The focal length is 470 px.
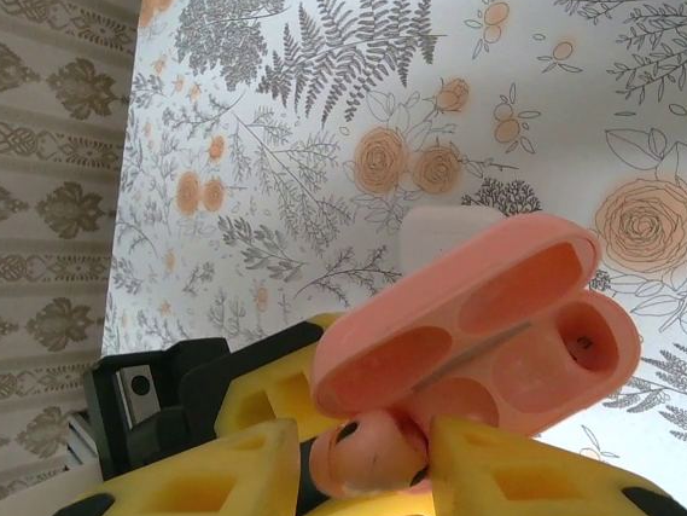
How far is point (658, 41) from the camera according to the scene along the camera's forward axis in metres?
0.189

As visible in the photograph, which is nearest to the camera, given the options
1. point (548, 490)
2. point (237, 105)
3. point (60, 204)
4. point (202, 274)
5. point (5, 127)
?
point (548, 490)

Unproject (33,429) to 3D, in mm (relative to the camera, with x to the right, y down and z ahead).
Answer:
(-381, 211, 585)

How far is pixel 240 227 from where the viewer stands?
14.81 inches

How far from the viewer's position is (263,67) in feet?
1.180

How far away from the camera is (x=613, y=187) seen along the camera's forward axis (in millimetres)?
199

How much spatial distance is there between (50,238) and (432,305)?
60.0 cm

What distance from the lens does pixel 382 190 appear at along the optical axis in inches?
11.16

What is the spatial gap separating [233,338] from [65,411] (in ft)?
1.227

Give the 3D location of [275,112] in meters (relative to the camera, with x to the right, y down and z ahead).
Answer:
(-0.050, -0.107, 0.349)

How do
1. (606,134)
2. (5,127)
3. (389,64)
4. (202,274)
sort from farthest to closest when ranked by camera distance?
1. (5,127)
2. (202,274)
3. (389,64)
4. (606,134)

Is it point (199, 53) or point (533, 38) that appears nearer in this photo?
point (533, 38)

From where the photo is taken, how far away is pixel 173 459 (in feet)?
0.242

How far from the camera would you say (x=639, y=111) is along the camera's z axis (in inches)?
7.60

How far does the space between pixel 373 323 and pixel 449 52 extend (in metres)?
0.216

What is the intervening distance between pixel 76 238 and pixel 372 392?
1.949 feet

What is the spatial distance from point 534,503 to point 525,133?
0.200 meters

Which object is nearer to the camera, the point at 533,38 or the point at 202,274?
the point at 533,38

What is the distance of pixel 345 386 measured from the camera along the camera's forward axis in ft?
0.284

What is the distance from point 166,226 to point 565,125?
0.366m

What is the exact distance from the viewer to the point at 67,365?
1.964ft

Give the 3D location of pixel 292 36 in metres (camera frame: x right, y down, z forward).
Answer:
(-0.036, -0.158, 0.338)
